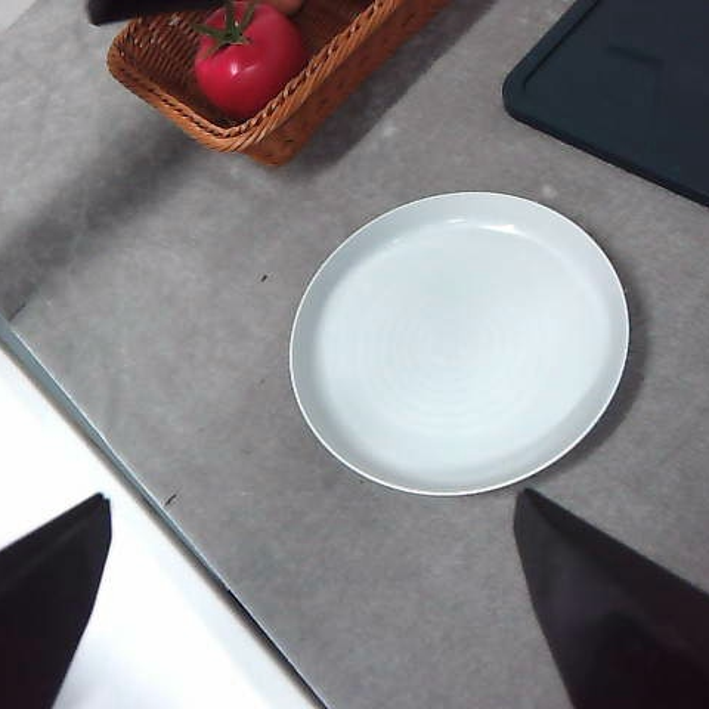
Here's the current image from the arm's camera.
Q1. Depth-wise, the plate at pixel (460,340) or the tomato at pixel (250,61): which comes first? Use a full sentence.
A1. Between the plate at pixel (460,340) and the tomato at pixel (250,61), the one more in the foreground is the plate.

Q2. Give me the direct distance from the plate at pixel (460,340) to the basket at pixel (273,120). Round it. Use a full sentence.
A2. The 3D distance between the plate at pixel (460,340) and the basket at pixel (273,120) comes to 7 inches.

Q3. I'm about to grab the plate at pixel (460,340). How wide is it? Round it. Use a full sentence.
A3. The span of the plate at pixel (460,340) from edge to edge is 7 inches.

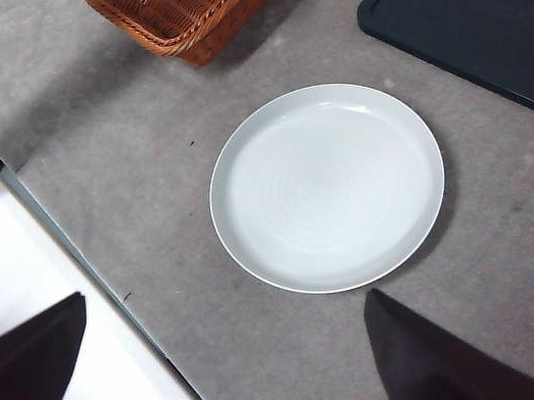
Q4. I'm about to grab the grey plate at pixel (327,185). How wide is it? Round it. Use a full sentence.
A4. The span of the grey plate at pixel (327,185) from edge to edge is 7 inches.

